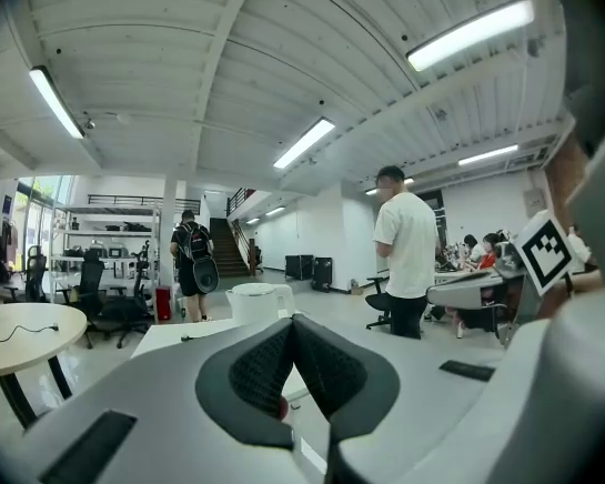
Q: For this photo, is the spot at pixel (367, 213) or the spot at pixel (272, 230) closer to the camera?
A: the spot at pixel (367, 213)
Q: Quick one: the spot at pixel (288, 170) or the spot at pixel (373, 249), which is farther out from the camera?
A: the spot at pixel (373, 249)
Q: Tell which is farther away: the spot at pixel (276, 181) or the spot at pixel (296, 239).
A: the spot at pixel (296, 239)
